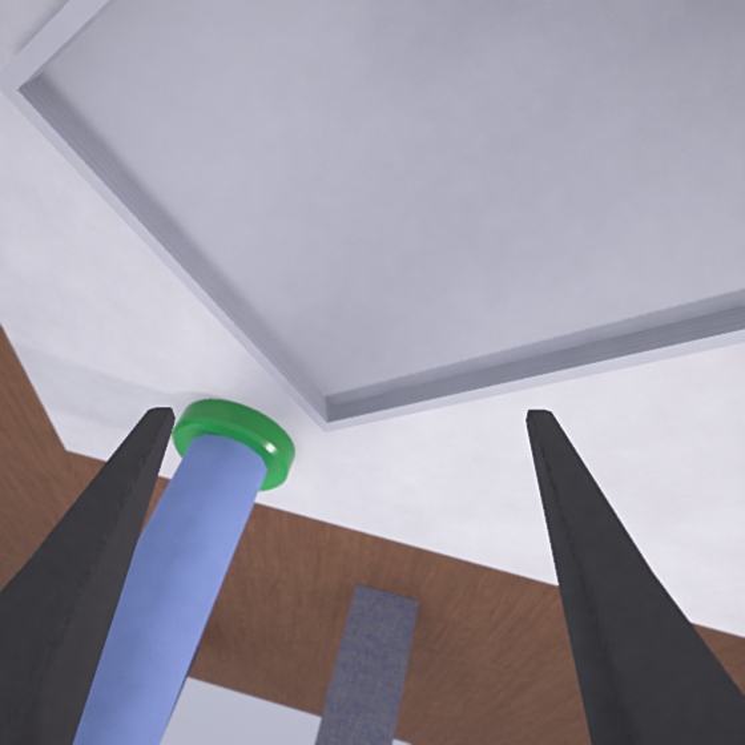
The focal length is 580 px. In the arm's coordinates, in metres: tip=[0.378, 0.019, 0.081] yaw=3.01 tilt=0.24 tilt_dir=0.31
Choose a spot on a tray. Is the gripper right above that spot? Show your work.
Tray: pixel (418, 180)
Going straight down, the gripper lands at: (430, 171)
Error right in the picture ~ -0.005 m
Error up in the picture ~ -0.005 m
Picture right, in the arm's axes = (cos(yaw), sin(yaw)) = (cos(3.01), sin(3.01)) = (-0.991, 0.131)
Picture up, in the arm's axes = (-sin(yaw), cos(yaw)) = (-0.131, -0.991)
Move = error right * picture right + error up * picture up = -0.005 * (-0.991, 0.131) + (-0.005) * (-0.131, -0.991) = (0.006, 0.004) m
Goal = tip + move = (0.378, 0.019) + (0.006, 0.004) = (0.384, 0.023) m
Distance to move = sqrt(0.006**2 + 0.004**2) = 0.007 m
Lined up (within 0.02 m)? 0.007 < 0.02, so yes
